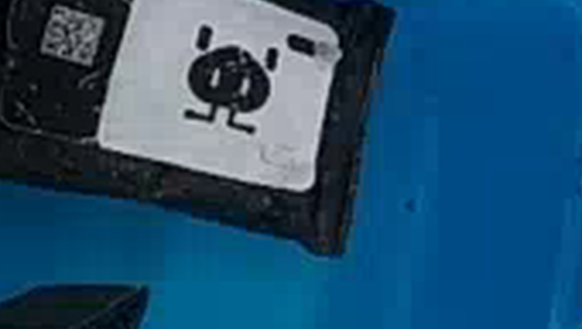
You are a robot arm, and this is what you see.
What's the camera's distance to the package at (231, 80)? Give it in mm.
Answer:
I'd say 231 millimeters.
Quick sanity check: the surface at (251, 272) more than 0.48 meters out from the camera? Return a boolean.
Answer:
false
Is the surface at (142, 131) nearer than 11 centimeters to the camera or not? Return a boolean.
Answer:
false
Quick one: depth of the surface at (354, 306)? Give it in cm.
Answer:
28 centimeters.
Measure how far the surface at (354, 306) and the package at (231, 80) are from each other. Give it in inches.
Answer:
About 4 inches apart.
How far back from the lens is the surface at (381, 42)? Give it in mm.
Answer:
Depth: 257 millimeters.
